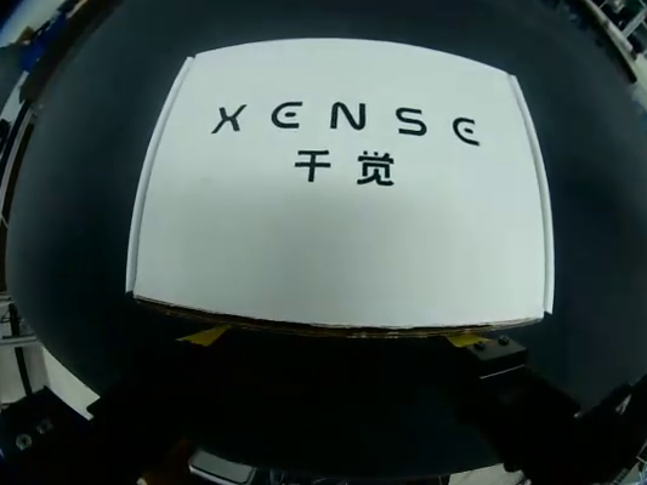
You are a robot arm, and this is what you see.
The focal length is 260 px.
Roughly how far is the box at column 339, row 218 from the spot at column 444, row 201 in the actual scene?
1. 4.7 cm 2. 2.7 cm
1
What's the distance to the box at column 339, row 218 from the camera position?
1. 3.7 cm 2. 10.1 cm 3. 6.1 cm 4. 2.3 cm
2
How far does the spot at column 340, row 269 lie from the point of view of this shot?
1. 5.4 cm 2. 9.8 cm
2
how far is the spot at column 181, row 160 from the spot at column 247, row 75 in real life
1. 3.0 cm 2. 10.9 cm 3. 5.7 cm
3
